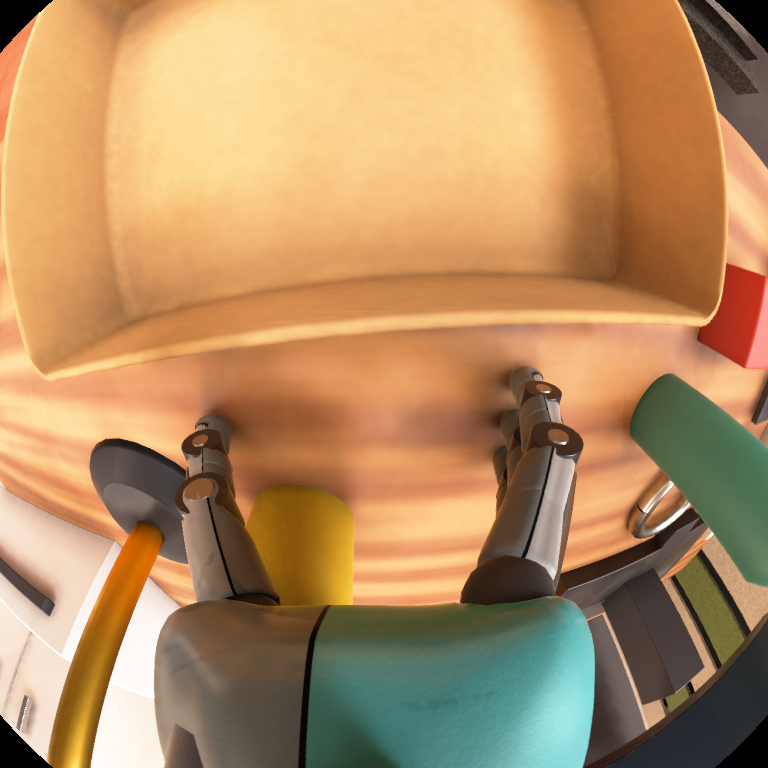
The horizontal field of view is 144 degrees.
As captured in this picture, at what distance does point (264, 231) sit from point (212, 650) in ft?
0.340

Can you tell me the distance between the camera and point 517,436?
10.1cm

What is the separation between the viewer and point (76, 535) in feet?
0.529

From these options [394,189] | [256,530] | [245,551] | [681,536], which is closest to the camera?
[245,551]

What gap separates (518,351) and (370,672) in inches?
4.43

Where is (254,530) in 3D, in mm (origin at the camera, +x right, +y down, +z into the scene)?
(-57, 64, 115)

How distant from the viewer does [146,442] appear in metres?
0.124

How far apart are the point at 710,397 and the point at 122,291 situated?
1.143 ft

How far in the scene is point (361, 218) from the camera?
8.5cm

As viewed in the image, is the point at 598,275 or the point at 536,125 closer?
the point at 536,125

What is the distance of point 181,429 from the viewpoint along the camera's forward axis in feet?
0.396

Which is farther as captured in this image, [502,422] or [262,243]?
[502,422]

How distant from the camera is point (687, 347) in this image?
0.370 ft

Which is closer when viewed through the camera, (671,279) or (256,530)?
(671,279)

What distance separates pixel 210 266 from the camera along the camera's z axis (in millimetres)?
88

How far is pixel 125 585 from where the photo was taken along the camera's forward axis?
0.308 feet

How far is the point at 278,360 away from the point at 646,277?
0.138 m

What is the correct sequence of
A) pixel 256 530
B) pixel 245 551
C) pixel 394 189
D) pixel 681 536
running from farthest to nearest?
pixel 681 536 > pixel 256 530 > pixel 394 189 > pixel 245 551

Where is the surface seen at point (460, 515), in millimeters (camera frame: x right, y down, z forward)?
(42, 72, 154)

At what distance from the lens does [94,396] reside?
4.34 inches

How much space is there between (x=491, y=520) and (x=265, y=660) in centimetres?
16.4

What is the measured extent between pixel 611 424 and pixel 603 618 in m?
1.760

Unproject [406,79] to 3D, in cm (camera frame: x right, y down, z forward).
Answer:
(0.7, -9.6, 6.2)
